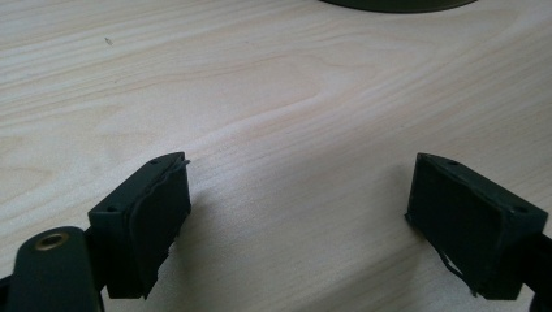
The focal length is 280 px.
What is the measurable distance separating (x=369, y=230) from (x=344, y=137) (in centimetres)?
3.9

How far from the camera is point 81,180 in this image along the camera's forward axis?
0.11m

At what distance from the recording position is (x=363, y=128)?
0.12 meters

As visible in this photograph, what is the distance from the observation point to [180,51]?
0.463ft

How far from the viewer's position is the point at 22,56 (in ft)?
0.46

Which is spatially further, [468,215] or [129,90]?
[129,90]

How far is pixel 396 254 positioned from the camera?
0.314 feet

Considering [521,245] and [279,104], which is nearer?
[521,245]

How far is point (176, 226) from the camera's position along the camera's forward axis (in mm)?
79

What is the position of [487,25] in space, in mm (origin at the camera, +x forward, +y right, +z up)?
(150, 113, 70)

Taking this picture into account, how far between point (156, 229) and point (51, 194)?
0.07 m

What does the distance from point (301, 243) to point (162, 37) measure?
125 millimetres

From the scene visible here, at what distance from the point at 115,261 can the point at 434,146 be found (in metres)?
0.12

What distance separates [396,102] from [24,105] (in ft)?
0.55

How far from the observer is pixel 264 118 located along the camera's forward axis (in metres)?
0.12

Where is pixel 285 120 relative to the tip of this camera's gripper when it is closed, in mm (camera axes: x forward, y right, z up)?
(8, -5, 23)

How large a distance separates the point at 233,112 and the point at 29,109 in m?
0.09

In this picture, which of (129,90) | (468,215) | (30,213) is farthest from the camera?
(129,90)

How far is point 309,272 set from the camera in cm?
9.3

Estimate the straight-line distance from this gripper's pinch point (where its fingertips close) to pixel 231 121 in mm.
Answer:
37

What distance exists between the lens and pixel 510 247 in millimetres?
62

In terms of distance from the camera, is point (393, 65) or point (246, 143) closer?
point (246, 143)

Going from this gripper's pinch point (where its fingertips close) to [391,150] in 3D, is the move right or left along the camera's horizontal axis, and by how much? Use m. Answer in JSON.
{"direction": "right", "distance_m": 0.037}

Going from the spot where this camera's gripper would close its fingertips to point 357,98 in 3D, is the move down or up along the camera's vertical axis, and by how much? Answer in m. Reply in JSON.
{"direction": "up", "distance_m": 0.034}

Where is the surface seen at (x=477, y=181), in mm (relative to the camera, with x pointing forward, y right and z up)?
(71, 51, -6)

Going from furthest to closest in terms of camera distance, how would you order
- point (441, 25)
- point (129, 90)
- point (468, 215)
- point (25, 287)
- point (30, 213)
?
point (441, 25)
point (129, 90)
point (30, 213)
point (468, 215)
point (25, 287)

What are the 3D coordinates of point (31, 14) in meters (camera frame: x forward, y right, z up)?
(0.154, -0.134, 0.078)
